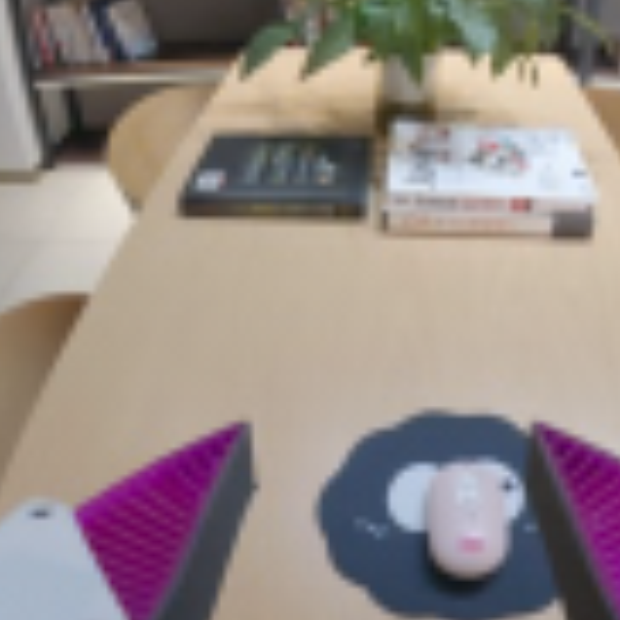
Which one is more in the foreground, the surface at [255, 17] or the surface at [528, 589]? The surface at [528, 589].
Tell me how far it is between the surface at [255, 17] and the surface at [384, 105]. ~62.9 inches.
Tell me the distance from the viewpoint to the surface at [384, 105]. ~34.8 inches.
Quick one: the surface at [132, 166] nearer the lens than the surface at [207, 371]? No.
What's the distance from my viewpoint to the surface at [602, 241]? ~27.0 inches.
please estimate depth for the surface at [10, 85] ~83.8 inches.
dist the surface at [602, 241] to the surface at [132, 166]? ~31.5 inches.
